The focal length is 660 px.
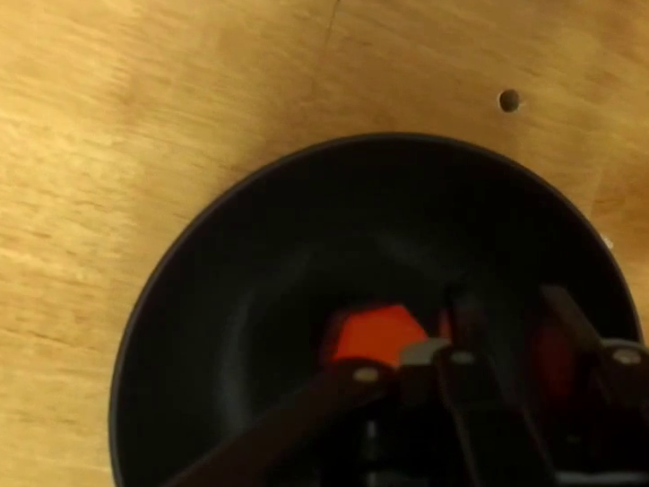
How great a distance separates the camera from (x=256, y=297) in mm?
251

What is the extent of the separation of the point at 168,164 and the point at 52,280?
5.9 cm

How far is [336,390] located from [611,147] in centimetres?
22.0

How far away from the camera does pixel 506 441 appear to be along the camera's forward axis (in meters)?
0.090

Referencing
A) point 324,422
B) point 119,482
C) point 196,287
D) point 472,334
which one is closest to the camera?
point 324,422

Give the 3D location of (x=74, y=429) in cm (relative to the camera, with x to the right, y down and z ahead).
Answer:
(-9.1, 6.8, 25.0)

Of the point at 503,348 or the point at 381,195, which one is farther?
the point at 503,348

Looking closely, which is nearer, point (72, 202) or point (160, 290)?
point (160, 290)

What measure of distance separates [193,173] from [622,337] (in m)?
0.169

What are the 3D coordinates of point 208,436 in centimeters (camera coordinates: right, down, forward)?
(-4.1, 6.9, 23.7)

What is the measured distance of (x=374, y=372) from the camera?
117mm

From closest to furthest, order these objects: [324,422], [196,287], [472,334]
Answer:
1. [324,422]
2. [472,334]
3. [196,287]

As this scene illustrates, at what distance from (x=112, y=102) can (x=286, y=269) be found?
0.285ft

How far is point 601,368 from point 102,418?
193 mm

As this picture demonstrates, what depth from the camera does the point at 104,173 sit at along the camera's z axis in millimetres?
252

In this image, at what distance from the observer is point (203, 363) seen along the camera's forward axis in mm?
239

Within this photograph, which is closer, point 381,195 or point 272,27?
point 381,195

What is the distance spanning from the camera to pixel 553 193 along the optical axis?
8.30 inches

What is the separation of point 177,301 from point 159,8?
11.3cm

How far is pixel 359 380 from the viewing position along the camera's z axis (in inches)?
4.52

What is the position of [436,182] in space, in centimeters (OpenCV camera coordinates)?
(3.9, -2.1, 22.9)

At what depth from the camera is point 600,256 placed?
0.218 m

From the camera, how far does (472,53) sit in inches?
10.71
